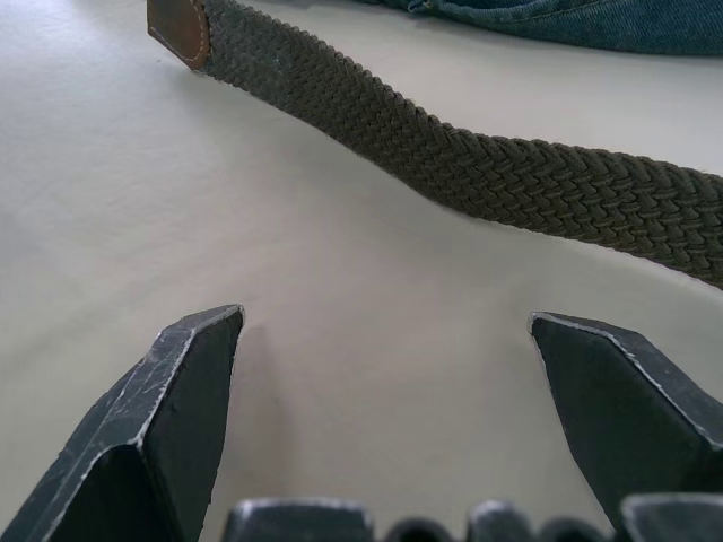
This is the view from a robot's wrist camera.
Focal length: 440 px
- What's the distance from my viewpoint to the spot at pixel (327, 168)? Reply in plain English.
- The camera is 0.162 m from the spot at pixel (327, 168).
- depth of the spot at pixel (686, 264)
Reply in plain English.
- The depth is 0.119 m.
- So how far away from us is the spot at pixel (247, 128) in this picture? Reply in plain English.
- It's 0.172 m away.
